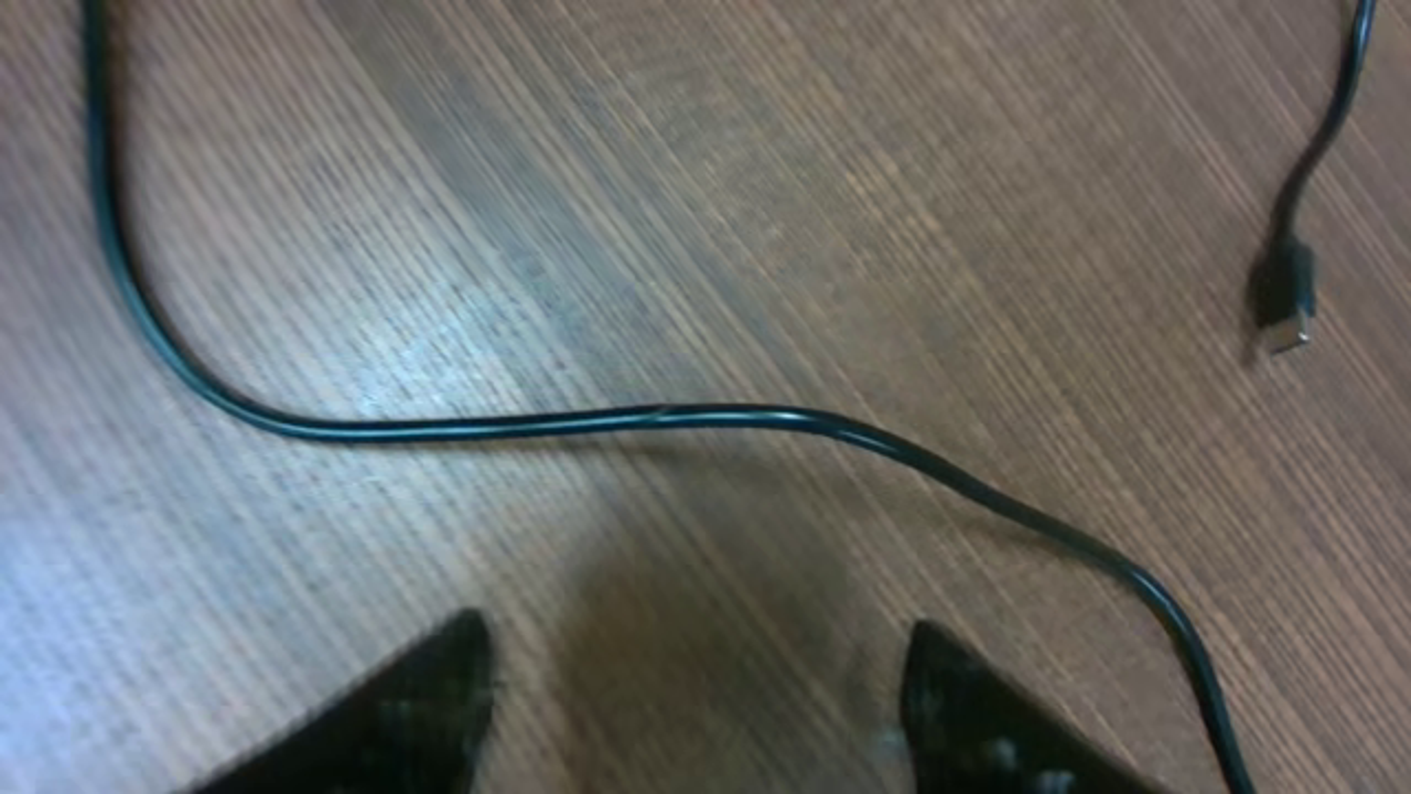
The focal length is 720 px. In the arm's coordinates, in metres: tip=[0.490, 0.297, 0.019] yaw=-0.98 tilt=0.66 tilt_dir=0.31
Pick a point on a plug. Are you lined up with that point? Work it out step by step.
Plug: pixel (1282, 285)
Spot straight below the gripper: (668, 624)
Error right in the picture: about 0.131 m
Error up in the picture: about 0.068 m
Picture right, in the arm's axes = (cos(yaw), sin(yaw)) = (cos(-0.98), sin(-0.98)) = (0.557, -0.830)
Picture up, in the arm's axes = (-sin(yaw), cos(yaw)) = (0.830, 0.557)
Move = error right * picture right + error up * picture up = 0.131 * (0.557, -0.830) + 0.068 * (0.830, 0.557) = (0.129, -0.071) m
New position = tip + move = (0.490, 0.297) + (0.129, -0.071) = (0.619, 0.226) m
Length of the move = sqrt(0.129^2 + (-0.071)^2) = 0.147 m
Lined up (within 0.02 m)? 0.147 >= 0.02, so no
